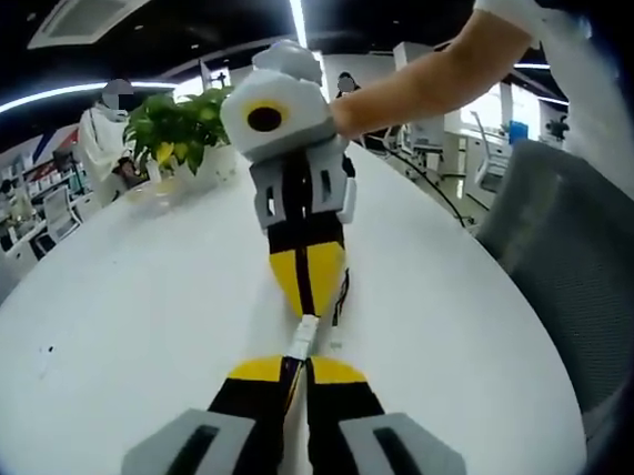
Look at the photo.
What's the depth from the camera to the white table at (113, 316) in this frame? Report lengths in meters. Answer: The white table at (113, 316) lies at roughly 0.195 meters from the camera.
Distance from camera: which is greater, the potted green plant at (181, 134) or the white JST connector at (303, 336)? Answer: Of the two, the potted green plant at (181, 134) and the white JST connector at (303, 336), the farther is the potted green plant.
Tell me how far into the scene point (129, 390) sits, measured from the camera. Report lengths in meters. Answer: From where the picture was taken, point (129, 390) is about 0.119 meters away.
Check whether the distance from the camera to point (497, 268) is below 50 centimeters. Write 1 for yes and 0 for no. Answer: 1
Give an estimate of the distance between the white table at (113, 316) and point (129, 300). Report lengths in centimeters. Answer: The distance from the white table at (113, 316) to point (129, 300) is 3.3 centimeters.
